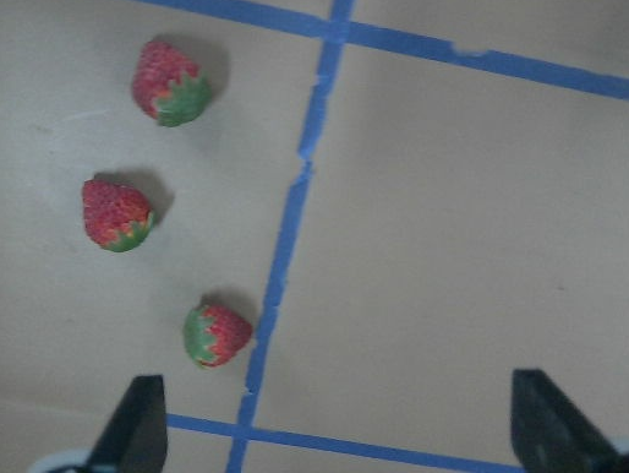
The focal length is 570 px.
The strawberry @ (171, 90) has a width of 3.3 centimetres.
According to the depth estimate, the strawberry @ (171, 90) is 23.6 centimetres from the camera.
